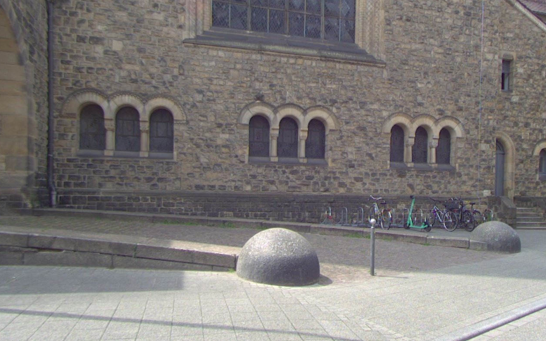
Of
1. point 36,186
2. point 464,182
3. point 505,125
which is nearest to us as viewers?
point 36,186

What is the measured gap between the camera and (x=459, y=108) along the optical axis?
54.0 feet

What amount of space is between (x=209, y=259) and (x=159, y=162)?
26.5 feet

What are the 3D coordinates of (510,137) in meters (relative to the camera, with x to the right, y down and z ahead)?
(10.33, -1.42, 18.07)

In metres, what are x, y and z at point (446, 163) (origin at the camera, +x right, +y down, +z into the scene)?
(6.90, -0.28, 16.61)

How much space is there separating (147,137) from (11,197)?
421 cm

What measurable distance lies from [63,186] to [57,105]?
7.70 feet

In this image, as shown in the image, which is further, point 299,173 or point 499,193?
point 499,193

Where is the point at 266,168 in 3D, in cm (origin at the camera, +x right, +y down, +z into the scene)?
(-20, -5, 1487)

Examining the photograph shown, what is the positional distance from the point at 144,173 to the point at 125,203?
3.52 feet

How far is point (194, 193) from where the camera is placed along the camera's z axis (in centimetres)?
1428

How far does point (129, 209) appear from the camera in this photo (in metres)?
13.9

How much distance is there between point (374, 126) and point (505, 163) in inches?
280

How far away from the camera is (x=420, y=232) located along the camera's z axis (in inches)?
523

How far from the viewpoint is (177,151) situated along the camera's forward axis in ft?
47.0

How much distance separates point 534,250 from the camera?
1029 cm

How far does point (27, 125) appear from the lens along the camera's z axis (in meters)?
12.0

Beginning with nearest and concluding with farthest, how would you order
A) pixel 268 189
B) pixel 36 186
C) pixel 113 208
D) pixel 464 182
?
pixel 36 186 → pixel 113 208 → pixel 268 189 → pixel 464 182

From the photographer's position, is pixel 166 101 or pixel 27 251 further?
pixel 166 101

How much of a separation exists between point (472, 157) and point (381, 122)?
410 cm

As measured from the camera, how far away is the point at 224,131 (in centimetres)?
1469

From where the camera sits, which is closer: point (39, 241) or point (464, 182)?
point (39, 241)

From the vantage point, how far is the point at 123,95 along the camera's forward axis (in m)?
14.1
